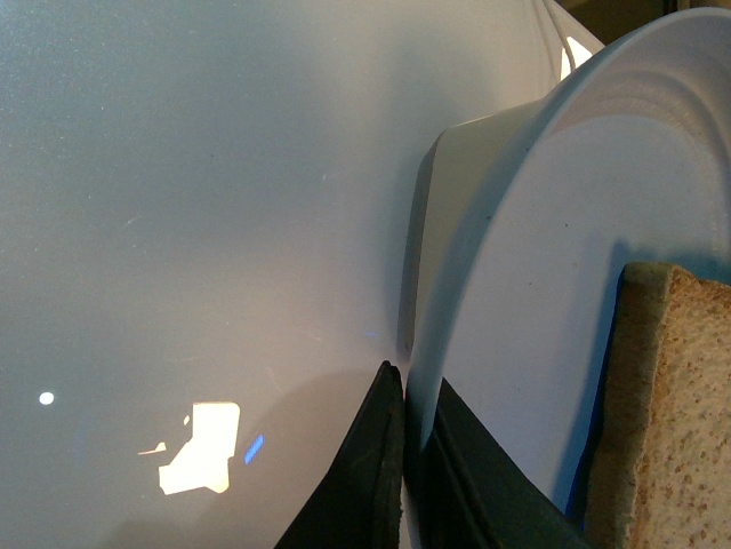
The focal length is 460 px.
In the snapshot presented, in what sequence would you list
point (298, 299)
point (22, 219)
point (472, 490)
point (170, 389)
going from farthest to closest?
point (298, 299) > point (170, 389) > point (22, 219) > point (472, 490)

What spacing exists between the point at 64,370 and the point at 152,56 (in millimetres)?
211

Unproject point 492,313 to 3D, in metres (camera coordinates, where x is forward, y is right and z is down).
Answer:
(0.118, 0.033, 0.008)

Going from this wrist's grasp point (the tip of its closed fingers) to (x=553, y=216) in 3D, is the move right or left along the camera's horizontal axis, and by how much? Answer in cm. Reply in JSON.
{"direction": "right", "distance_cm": 4.4}

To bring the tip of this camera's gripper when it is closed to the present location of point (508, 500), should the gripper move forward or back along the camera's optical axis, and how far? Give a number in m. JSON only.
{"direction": "back", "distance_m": 0.036}

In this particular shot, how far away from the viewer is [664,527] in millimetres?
134

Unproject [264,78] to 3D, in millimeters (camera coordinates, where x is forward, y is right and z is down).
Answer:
(352, -78, -157)

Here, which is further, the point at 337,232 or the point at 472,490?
the point at 337,232

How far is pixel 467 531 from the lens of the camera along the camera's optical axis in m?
0.062

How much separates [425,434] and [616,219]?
0.348 feet

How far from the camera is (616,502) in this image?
133 mm

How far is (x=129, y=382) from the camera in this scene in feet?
0.982

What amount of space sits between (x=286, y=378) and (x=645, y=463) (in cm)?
27.7

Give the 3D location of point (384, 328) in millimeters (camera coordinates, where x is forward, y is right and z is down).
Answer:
(420, 18, 44)

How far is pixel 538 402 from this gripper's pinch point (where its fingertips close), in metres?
0.052

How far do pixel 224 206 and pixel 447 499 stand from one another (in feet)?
0.995

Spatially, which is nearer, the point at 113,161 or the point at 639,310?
the point at 639,310

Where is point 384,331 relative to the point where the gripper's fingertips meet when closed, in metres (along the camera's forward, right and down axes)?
(0.318, 0.009, 0.025)

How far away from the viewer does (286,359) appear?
0.366m

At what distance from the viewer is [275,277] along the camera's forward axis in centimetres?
36.0

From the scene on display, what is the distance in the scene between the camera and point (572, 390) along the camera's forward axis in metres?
0.138

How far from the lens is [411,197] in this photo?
432mm

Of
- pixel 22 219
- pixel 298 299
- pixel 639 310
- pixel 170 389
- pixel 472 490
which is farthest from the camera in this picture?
pixel 298 299

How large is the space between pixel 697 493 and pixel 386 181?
33.0 cm

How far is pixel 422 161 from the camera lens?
0.438 metres

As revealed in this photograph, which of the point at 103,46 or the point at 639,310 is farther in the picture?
the point at 103,46

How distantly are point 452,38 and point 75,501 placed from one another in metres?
0.502
